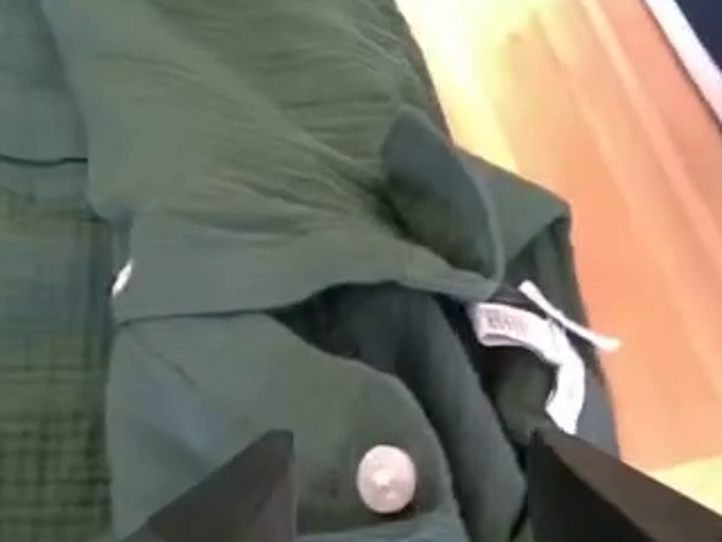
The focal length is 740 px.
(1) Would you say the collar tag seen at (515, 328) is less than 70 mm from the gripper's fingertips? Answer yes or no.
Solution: No.
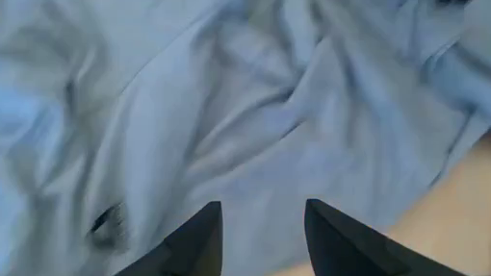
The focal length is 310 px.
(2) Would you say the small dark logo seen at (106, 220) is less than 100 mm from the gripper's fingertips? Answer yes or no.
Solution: No.
